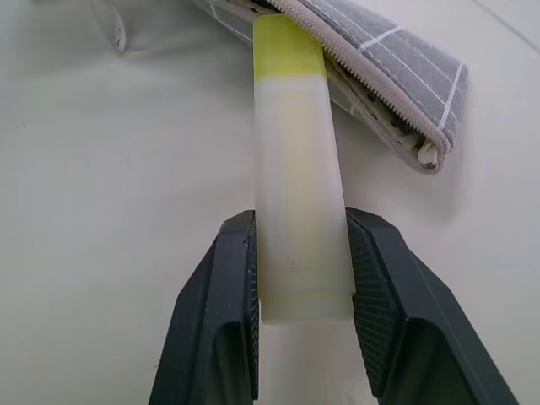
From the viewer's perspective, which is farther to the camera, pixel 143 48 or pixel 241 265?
pixel 143 48

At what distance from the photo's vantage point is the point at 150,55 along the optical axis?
0.558 ft

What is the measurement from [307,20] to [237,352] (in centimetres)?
10.0

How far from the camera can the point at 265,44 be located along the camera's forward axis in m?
0.109

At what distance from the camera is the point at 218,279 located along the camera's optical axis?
6.5cm

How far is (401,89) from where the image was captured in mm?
108

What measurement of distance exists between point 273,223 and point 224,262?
0.075ft

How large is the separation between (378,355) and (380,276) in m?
0.016

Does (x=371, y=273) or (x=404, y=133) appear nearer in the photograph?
(x=371, y=273)

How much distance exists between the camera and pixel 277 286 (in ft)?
0.264

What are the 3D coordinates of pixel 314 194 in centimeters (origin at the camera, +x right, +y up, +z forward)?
(1.3, 0.2, 9.0)

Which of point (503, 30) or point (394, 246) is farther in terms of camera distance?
point (503, 30)

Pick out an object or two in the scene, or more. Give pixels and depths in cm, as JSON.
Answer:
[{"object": "highlighter", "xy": [294, 211], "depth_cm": 8.8}]

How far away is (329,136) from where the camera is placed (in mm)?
100

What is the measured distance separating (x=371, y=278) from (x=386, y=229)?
1.3 centimetres

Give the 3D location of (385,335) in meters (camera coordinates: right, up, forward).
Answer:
(0.022, -0.025, 0.062)

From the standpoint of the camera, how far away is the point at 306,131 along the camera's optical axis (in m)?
0.098

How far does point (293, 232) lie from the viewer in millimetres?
85
